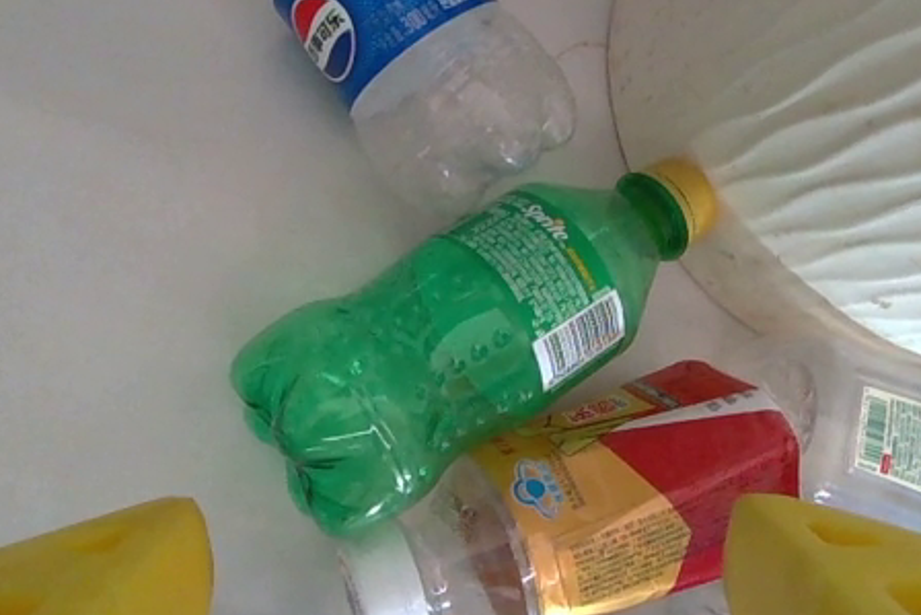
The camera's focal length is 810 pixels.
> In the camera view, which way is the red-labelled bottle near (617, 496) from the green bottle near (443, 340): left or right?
Right.
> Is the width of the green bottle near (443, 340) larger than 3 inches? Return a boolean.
False
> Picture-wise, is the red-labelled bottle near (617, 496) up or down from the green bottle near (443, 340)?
Down.
